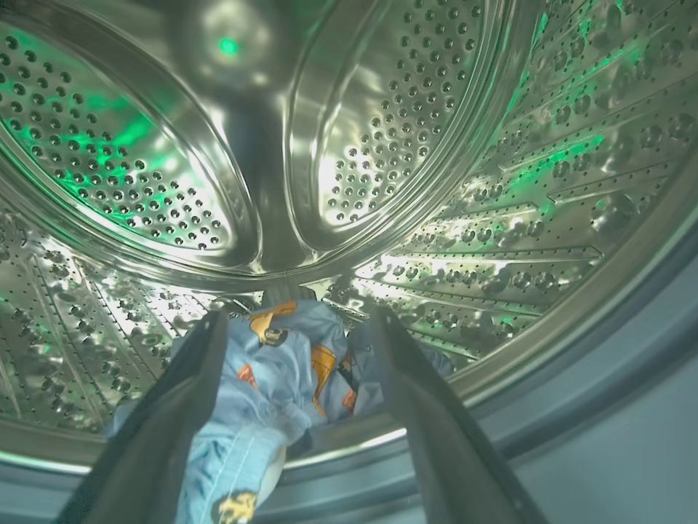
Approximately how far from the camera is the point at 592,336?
0.152 metres

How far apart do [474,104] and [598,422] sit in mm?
287

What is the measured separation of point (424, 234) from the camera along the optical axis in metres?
0.373

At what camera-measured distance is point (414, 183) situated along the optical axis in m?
0.377

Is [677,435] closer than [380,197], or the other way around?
[677,435]

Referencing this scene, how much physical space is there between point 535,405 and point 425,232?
234mm

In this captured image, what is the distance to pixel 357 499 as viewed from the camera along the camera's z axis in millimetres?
157

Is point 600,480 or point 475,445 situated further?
point 600,480

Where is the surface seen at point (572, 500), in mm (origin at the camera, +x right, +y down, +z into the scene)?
(78, 83, 131)

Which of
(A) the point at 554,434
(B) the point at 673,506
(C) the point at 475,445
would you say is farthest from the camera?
(A) the point at 554,434

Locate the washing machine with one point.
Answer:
(97,161)

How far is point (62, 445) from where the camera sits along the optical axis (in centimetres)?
13.3

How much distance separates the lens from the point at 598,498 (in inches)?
5.01

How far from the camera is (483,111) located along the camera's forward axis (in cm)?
33.7

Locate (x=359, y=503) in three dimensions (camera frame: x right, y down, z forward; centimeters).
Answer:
(0.5, 10.4, 15.6)

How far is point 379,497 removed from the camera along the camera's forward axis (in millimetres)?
157

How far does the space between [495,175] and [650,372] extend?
232 millimetres

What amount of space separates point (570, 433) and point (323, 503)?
0.337 feet
